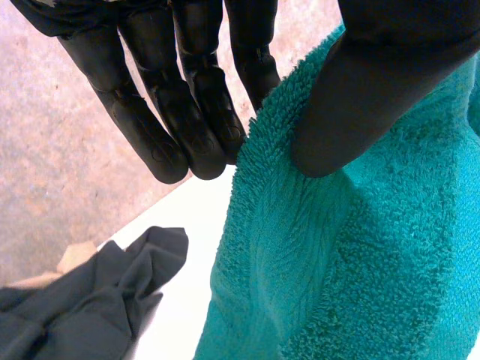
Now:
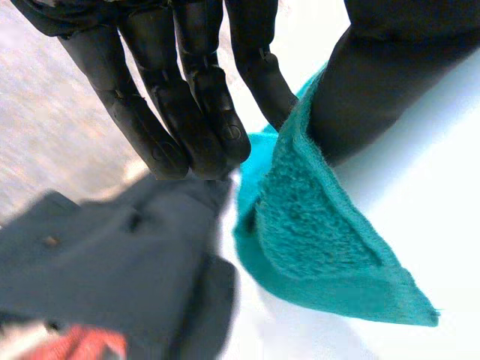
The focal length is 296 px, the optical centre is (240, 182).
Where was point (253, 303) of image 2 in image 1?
out of view
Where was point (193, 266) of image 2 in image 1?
out of view
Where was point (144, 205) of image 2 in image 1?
[52, 321]
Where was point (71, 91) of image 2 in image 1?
[22, 169]
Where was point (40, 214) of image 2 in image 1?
out of view
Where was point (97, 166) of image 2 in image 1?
[34, 244]
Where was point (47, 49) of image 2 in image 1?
[5, 129]
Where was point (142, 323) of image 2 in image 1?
out of view
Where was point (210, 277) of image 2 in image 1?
out of view
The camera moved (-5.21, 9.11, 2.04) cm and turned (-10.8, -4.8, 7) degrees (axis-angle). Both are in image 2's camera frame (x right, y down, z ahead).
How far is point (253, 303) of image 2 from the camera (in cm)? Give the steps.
Same point in image 1: out of view, so can't triangulate
Depth ≈ 30.2 cm
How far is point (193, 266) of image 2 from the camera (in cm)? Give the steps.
Same point in image 1: out of view, so can't triangulate
Depth ≈ 28.8 cm
